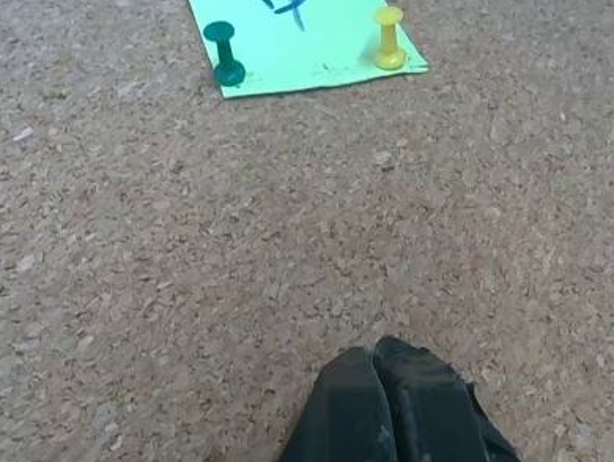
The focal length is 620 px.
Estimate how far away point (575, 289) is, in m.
0.117
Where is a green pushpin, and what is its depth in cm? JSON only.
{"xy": [227, 55], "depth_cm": 13.7}
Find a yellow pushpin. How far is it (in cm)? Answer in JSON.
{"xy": [388, 38], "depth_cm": 14.7}
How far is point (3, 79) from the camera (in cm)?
13.9
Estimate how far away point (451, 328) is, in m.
0.110
